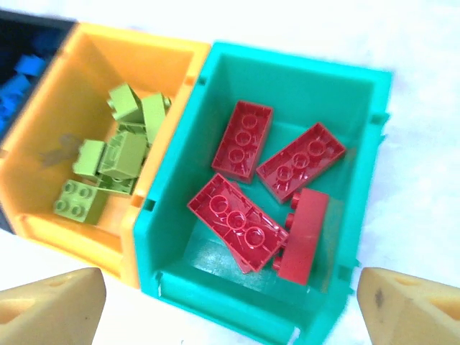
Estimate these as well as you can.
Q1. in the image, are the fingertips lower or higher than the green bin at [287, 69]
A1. lower

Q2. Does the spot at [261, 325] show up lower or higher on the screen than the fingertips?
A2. lower

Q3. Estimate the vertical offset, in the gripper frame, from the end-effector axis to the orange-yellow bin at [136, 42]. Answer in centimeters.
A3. up 7.1cm

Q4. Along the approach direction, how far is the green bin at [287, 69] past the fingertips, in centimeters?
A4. 12.8cm

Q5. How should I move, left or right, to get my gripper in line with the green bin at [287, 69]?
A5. right

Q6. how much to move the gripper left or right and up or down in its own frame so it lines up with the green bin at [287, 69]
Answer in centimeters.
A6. right 3.8cm; up 5.5cm

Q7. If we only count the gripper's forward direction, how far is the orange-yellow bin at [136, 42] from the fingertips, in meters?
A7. 0.173m

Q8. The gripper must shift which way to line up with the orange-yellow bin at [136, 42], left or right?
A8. left

